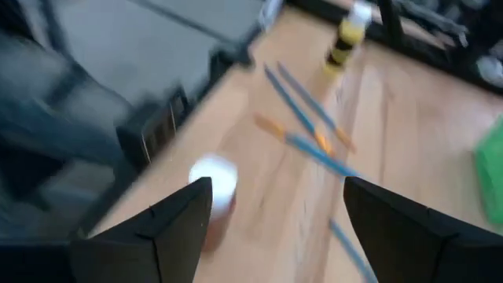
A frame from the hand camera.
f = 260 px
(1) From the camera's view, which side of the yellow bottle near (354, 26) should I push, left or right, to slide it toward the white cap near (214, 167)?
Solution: right
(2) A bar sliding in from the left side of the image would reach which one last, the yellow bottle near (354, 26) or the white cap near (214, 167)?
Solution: the yellow bottle
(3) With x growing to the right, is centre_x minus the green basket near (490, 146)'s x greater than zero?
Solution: no
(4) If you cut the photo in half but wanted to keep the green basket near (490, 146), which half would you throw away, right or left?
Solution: left
